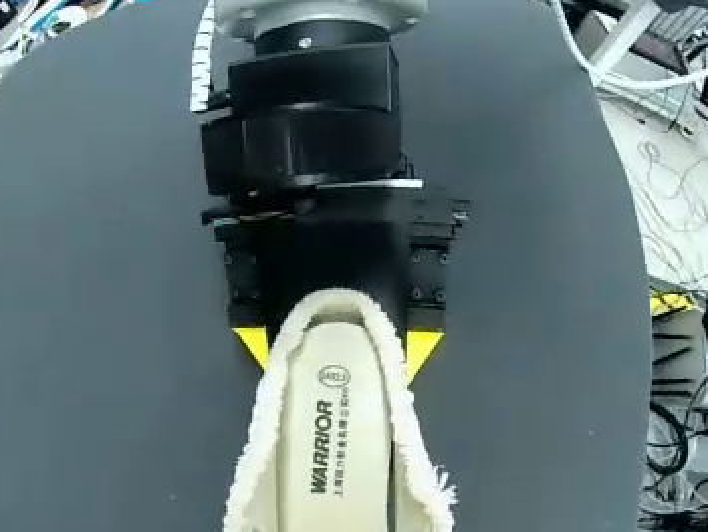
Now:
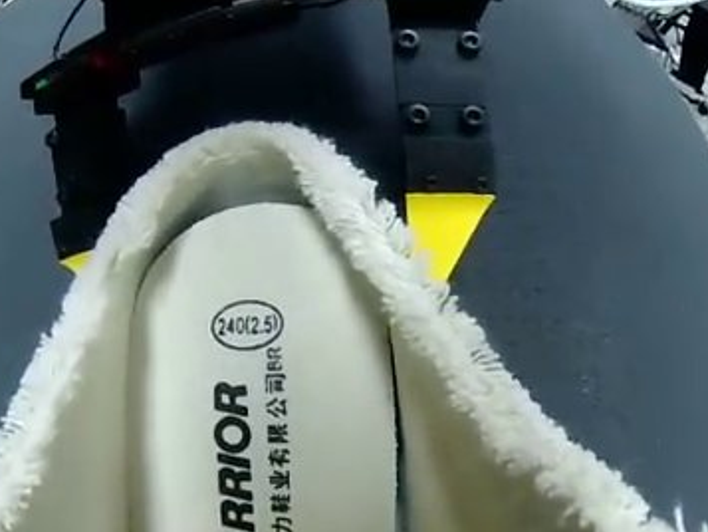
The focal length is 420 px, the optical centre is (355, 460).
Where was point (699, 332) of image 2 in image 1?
[576, 378]
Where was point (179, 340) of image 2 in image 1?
[304, 381]
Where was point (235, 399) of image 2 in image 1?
[326, 408]
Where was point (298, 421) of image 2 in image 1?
[353, 418]
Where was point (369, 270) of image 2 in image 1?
[384, 366]
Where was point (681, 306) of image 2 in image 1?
[565, 363]
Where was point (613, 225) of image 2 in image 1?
[527, 315]
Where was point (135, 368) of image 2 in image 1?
[287, 391]
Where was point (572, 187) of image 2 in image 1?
[504, 292]
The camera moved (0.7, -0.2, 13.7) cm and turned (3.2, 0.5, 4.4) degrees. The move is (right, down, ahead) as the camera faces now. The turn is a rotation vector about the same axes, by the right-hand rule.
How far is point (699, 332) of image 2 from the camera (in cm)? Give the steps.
Match in image 1: (576, 378)
Lens distortion: too large to triangulate
Estimated depth ~ 11.9 cm
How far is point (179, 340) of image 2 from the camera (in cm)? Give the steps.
Match in image 1: (304, 381)
Lens distortion: too large to triangulate
Estimated depth ~ 7.9 cm
